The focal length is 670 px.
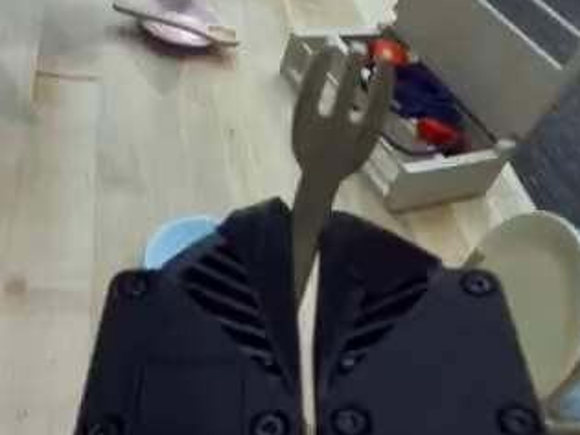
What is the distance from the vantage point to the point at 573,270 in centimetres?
34.6

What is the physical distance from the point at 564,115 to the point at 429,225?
88.85 inches

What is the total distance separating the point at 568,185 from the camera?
2.197m

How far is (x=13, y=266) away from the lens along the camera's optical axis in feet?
1.263

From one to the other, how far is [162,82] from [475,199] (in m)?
0.273

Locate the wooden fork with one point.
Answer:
[328, 155]

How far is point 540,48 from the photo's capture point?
511mm

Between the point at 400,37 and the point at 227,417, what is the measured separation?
55.0 centimetres

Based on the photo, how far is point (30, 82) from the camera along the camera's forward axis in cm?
49.9

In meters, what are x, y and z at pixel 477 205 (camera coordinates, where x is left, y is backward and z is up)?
(-0.154, -0.548, 0.010)

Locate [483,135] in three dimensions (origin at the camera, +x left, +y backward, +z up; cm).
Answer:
(-15.9, -55.0, 6.8)

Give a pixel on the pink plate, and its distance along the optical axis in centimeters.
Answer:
(177, 21), 58.0 centimeters

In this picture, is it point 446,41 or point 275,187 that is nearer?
point 275,187

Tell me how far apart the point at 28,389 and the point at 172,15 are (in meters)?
0.365

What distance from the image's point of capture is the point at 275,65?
61.1cm

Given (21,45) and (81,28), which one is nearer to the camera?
(21,45)

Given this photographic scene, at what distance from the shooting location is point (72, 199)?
0.431 meters

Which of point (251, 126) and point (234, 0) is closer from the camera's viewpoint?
point (251, 126)

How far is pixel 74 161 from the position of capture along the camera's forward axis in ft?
1.492
